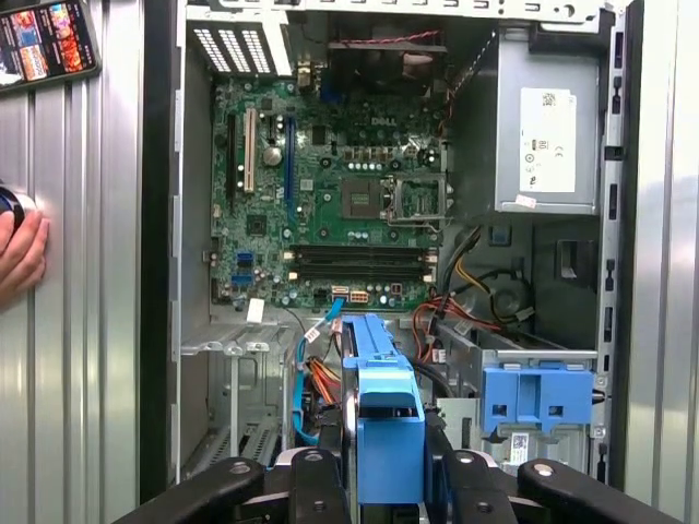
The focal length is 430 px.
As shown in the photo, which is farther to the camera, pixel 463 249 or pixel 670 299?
pixel 670 299

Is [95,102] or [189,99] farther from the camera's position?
[95,102]

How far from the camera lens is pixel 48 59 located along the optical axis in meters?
0.460

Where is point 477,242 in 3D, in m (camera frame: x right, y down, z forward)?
(0.142, -0.027, 0.478)

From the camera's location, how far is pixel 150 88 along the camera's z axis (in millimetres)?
303

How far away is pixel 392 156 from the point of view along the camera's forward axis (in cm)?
46.4

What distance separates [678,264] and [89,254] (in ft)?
2.200

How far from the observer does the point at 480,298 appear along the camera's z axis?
1.569ft

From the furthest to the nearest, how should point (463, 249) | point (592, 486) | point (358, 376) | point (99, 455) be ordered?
point (99, 455), point (463, 249), point (358, 376), point (592, 486)

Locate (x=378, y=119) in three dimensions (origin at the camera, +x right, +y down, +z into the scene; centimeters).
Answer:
(3.1, -15.9, 46.3)

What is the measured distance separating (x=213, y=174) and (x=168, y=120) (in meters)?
0.154

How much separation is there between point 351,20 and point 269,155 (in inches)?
6.92

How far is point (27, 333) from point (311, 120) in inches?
15.52

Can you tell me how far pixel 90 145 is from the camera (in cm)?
47.5

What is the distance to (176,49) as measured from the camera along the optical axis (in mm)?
306

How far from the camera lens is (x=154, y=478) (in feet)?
1.013

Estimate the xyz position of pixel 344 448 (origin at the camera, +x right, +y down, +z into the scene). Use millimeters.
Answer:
(-1, 57, 135)

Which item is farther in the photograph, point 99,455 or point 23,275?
point 99,455

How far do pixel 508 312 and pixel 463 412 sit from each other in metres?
0.184

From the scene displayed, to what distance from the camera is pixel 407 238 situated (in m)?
0.468

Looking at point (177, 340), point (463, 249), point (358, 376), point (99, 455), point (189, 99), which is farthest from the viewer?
point (99, 455)

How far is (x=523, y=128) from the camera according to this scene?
0.326m

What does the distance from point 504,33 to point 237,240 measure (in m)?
0.312
